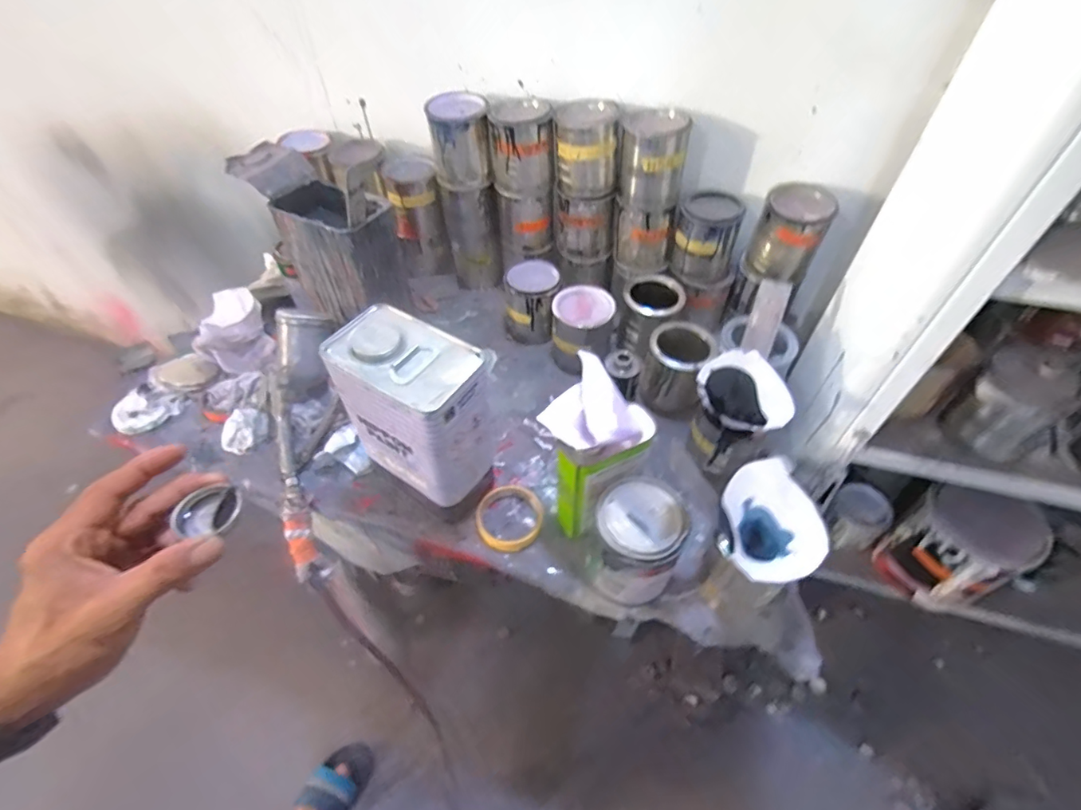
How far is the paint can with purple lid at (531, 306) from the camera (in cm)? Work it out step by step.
Edge pixels: (530, 259), (530, 344)
True size ≈ 15.3 cm
Size in the image = 344 − 259 = 85 px
Focal length ≈ 500 px
Distance = focal length × true size ÷ size in the image = 500 × 15.3 ÷ 85 = 90.0 cm
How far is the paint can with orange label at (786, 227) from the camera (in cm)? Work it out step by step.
Edge pixels: (809, 183), (773, 280)
True size ≈ 16.4 cm
Size in the image = √((809 − 773)² + (280 − 183)²) = 103 px
Distance = focal length × true size ÷ size in the image = 500 × 16.4 ÷ 103 = 79.6 cm
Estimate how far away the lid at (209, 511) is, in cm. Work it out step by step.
Edge pixels: (168, 520), (242, 506)
True size ≈ 4.8 cm
Size in the image = √((242 − 168)² + (520 − 506)²) = 75 px
Distance = focal length × true size ÷ size in the image = 500 × 4.8 ÷ 75 = 32.0 cm
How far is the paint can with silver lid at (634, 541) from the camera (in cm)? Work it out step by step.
Edge pixels: (639, 476), (638, 605)
True size ≈ 15.3 cm
Size in the image = √((639 − 638)² + (605 − 476)²) = 129 px
Distance = focal length × true size ÷ size in the image = 500 × 15.3 ÷ 129 = 59.3 cm
